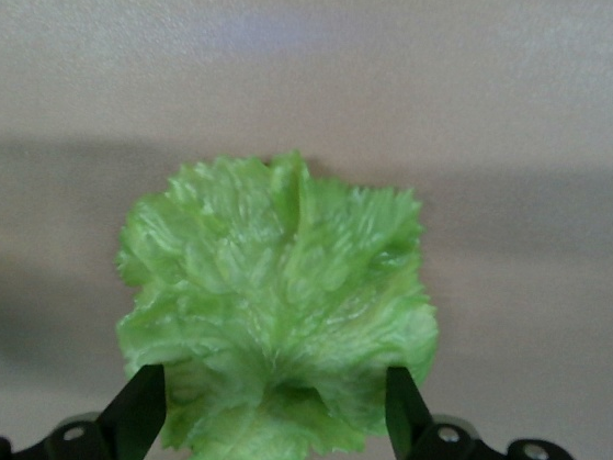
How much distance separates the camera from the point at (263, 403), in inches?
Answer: 5.6 inches
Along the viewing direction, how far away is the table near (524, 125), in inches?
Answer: 5.4 inches
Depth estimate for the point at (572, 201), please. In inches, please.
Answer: 5.6 inches
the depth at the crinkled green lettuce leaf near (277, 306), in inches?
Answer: 5.4 inches
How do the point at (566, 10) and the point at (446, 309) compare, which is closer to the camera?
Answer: the point at (566, 10)
